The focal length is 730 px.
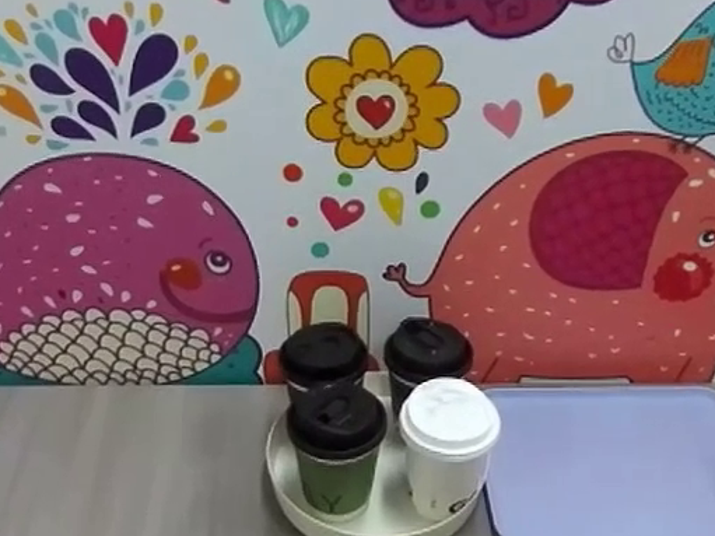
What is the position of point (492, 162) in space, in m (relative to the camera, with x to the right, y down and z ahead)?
(0.133, -0.102, 0.723)

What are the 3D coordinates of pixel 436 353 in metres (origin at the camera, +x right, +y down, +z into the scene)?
(0.077, 0.083, 0.702)

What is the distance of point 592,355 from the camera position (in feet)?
2.783

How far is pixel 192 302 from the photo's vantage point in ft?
2.674

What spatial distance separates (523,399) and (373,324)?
0.193 meters

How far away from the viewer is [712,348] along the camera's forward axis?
2.767 feet

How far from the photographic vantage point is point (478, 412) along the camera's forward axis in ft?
2.096

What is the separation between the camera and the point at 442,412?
0.635 metres

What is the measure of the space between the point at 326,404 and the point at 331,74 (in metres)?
0.299

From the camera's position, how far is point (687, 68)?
0.674 meters

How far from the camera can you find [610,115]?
0.697 m

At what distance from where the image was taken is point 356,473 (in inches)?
25.63

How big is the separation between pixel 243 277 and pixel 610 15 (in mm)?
438

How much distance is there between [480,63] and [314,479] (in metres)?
0.405

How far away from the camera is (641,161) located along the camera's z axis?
28.41 inches

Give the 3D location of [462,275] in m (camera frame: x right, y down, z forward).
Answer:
(0.114, 0.009, 0.791)
